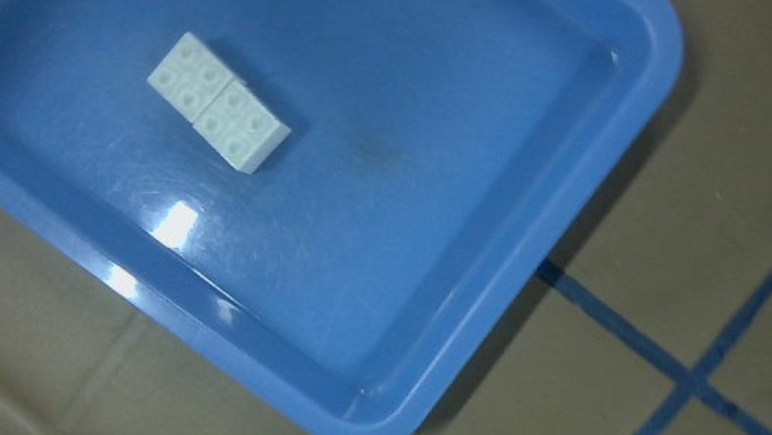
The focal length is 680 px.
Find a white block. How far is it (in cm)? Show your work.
Position in the image: (239, 126)
Edge pixels: (218, 152), (262, 105)
Size in pixels = sqrt((262 - 218)**2 + (152 - 105)**2) = 64 px
Real size ~ 3.2 cm
Distance from the camera = focal length * real size / size in pixels = 680 * 3.2 / 64 = 34.0 cm
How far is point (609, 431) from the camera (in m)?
0.356
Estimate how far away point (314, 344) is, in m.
0.363
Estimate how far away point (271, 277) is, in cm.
36.2
